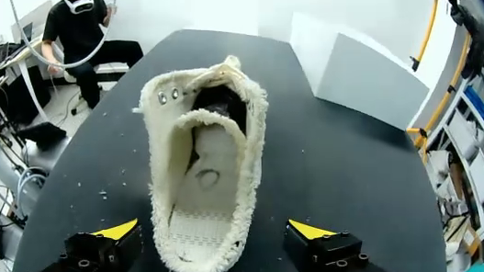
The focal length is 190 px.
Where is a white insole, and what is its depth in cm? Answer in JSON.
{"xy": [205, 207], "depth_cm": 17.1}
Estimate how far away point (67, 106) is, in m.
1.436
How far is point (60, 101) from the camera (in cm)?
149.0
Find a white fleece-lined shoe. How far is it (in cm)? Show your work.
Position in the image: (205, 113)
Edge pixels: (151, 175), (260, 162)
Apparent size = √((260 - 151)² + (175 - 162)²) = 110 px
Real size ≈ 7.8 cm
Depth = focal length · real size / apparent size = 190 · 7.8 / 110 = 13.5 cm
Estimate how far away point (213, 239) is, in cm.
15.3
